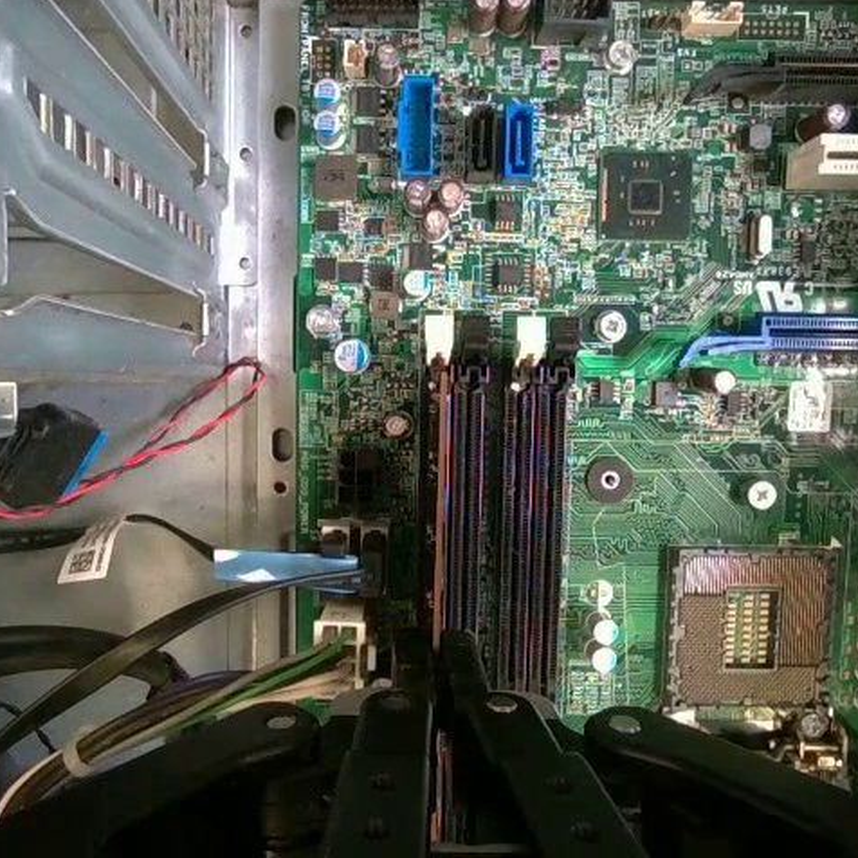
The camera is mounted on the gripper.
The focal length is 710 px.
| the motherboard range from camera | 18 centimeters. |
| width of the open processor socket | 4 centimeters. |
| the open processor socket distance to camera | 18 centimeters. |
